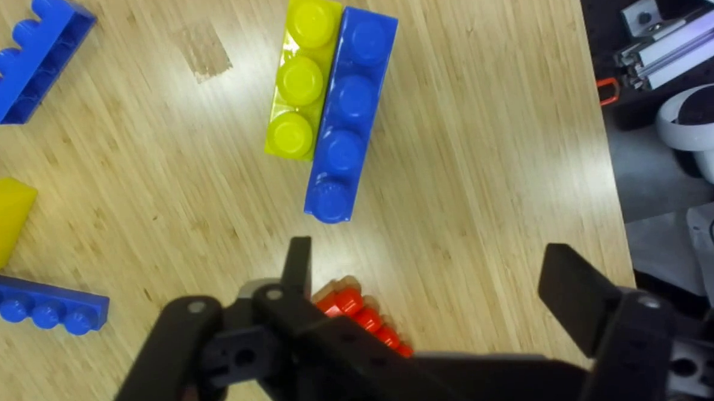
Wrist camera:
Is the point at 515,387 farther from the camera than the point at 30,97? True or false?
False.
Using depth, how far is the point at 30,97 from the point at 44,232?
14.2cm.
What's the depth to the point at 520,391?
8.6cm.
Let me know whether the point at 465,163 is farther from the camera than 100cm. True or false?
False.
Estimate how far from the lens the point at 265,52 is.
41.8cm.
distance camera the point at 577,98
45.0cm.
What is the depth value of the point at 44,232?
45.5cm.
